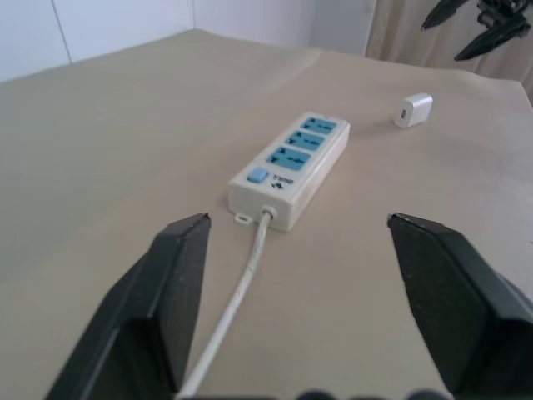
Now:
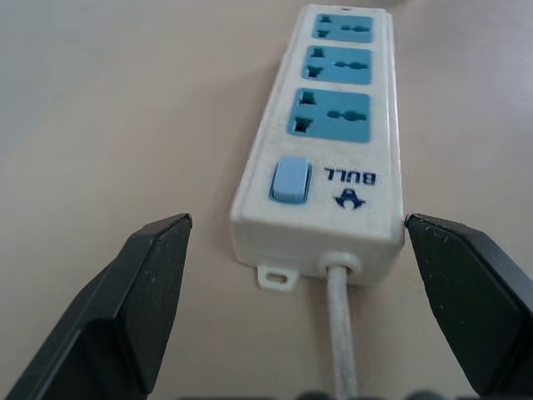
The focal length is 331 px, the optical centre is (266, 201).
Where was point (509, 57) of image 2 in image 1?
[420, 161]
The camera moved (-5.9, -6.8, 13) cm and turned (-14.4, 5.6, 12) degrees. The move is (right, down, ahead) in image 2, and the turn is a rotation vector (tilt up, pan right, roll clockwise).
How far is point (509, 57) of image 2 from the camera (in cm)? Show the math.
Match in image 1: (420, 161)
Lens distortion: small
Corrected for the turn = (420, 161) rotated by (14.4, -5.6, -12) degrees = (371, 46)
Disparity in x = 371 − 509 = -138 px
Pixels from centre = 371 − 266 = 105 px
Depth = (focal length × move right − pixels from centre × move ahead) / disparity = (331 × (-5.9) − 105 × 13) / (-138) = (-1952.9 − 1365) / (-138) = -3317.9 / (-138) = 24.0 cm
